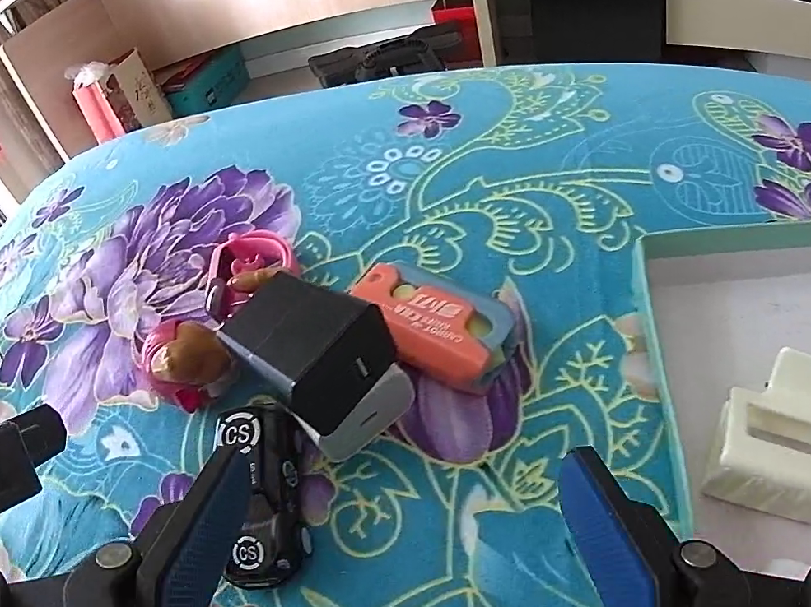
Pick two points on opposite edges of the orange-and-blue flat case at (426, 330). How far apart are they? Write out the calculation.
Actual size ≈ 3.9 cm
Edge pixels: (412, 368), (446, 281)
Apparent size = √((446 - 412)² + (368 - 281)²) = 93 px
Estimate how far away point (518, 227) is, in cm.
24.2
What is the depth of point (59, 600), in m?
0.061
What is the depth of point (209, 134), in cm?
39.5
